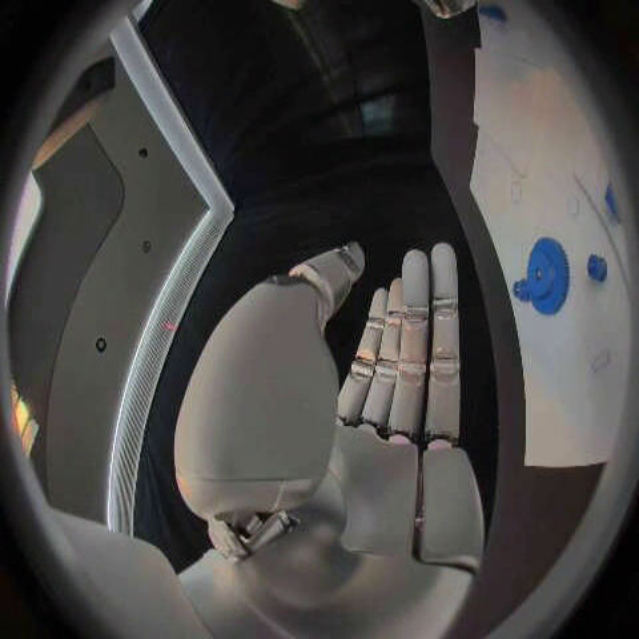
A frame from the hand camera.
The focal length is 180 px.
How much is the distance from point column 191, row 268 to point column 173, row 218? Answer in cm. ~44.2 cm
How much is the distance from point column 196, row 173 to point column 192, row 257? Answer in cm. ~74.0 cm
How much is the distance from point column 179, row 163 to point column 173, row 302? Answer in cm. ~113.4 cm
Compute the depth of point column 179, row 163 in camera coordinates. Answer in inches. ~46.0 in
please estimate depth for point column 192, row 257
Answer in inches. ~49.0 in
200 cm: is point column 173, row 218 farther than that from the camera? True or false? false
